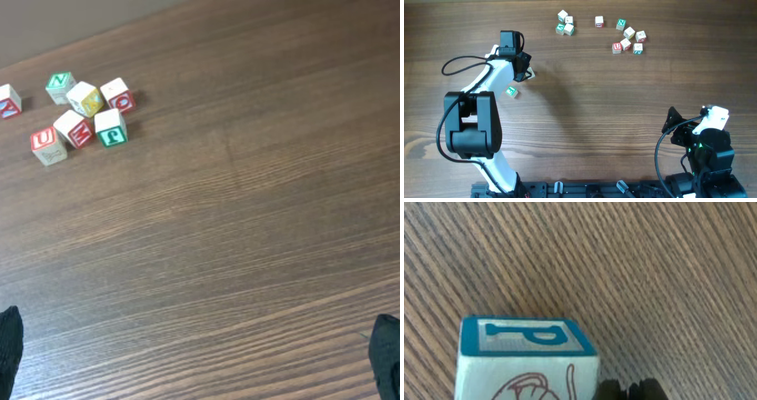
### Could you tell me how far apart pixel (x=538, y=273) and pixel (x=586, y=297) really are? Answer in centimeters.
1.5

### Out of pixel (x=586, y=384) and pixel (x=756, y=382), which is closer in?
pixel (x=586, y=384)

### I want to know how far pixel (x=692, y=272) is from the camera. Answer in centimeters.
12.4

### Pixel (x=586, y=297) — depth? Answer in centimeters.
11.8

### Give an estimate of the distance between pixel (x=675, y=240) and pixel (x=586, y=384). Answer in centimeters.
5.4

